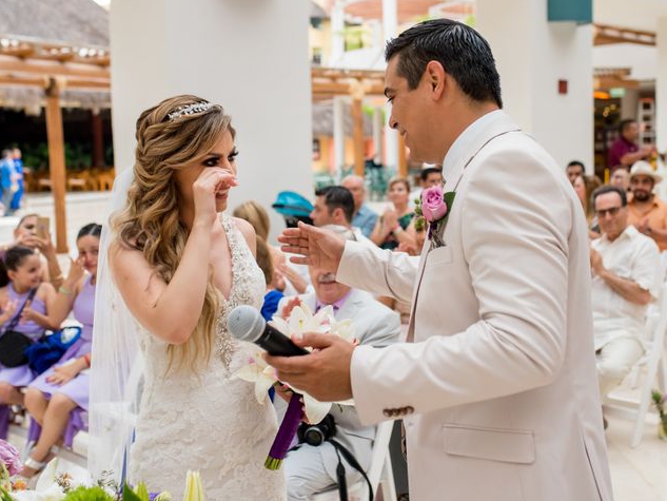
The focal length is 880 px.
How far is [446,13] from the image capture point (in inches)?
1017

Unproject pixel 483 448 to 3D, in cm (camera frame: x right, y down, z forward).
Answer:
(28, 37, 164)

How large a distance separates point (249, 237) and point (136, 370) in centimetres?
81

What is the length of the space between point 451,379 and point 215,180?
1.06m

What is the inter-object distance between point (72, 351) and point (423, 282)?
3723mm

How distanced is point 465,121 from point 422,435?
616mm

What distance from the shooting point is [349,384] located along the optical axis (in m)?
1.51

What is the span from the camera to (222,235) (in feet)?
8.49

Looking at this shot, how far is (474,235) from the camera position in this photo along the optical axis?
4.99 ft

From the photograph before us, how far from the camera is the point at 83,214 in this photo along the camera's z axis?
2200 cm

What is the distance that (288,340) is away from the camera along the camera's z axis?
4.94ft

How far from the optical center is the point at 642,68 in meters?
23.2

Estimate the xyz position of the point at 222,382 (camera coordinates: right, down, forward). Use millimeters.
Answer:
(-304, 361, 2410)

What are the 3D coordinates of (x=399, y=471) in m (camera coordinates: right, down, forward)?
(0.30, 1.00, 3.97)

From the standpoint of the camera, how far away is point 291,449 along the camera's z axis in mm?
3586

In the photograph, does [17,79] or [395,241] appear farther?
[17,79]

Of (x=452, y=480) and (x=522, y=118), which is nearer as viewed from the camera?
(x=452, y=480)

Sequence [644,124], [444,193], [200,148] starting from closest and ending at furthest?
[444,193], [200,148], [644,124]

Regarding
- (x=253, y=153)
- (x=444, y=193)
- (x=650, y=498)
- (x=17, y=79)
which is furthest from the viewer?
(x=17, y=79)

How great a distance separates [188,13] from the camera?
17.2 ft

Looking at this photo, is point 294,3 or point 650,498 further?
point 294,3

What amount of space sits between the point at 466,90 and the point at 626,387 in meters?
5.52

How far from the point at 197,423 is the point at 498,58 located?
7.05m
